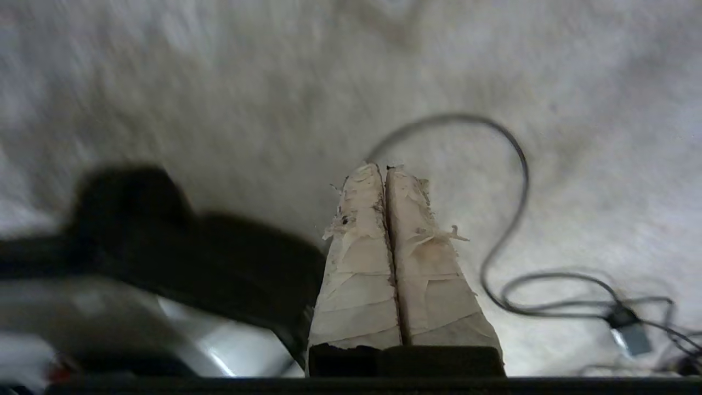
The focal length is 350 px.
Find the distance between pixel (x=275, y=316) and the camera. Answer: ~334 mm
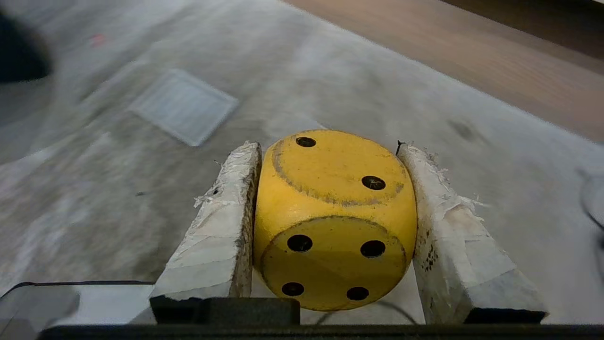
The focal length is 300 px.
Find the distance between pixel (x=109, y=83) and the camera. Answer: ~956 mm
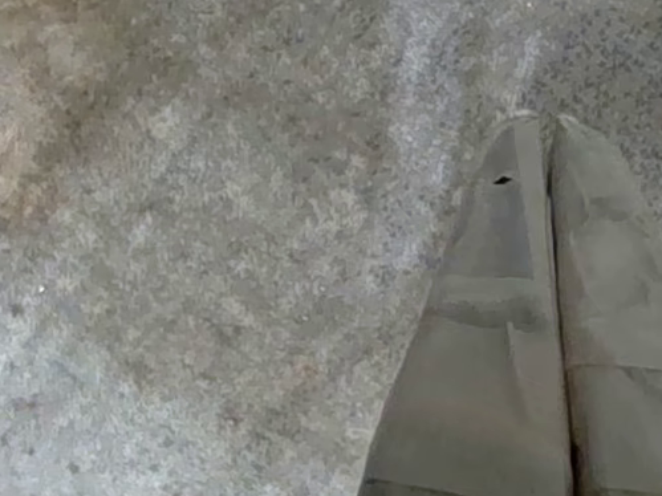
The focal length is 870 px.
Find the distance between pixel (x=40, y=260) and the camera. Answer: ~577 mm
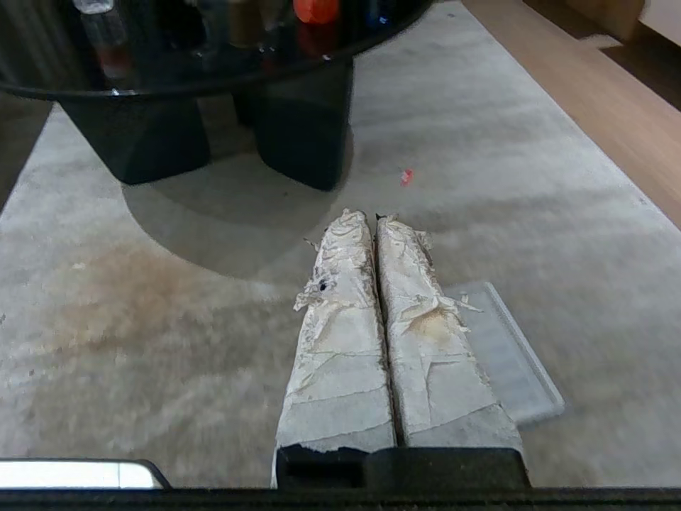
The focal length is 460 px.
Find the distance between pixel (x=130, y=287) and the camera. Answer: ~927 mm
